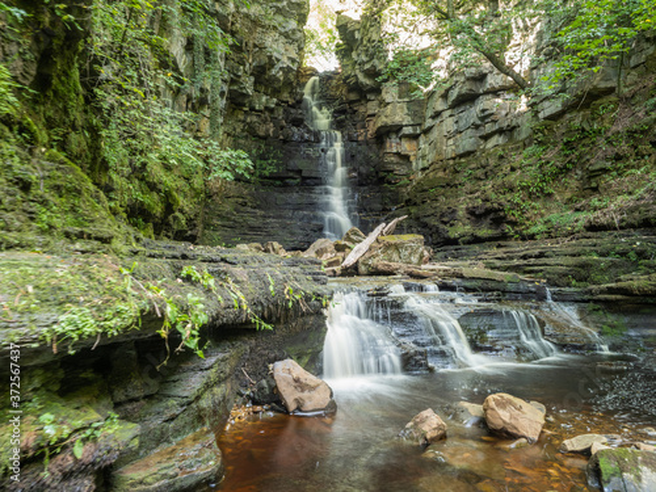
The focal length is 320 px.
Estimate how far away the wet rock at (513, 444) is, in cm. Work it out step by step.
Opposite edges: (498, 447), (527, 440)
Real span ≈ 28.8 cm
Apparent span = sqrt((527 - 498)^2 + (447 - 440)^2) = 30 px
Depth = focal length * real span / apparent span = 320 * 28.8 / 30 = 307.2 cm
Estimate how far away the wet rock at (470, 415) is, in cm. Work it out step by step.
Opposite edges: (454, 413), (483, 413)
Real span ≈ 33.0 cm
Apparent span = 483 - 454 = 29 px
Depth = focal length * real span / apparent span = 320 * 33.0 / 29 = 364.1 cm
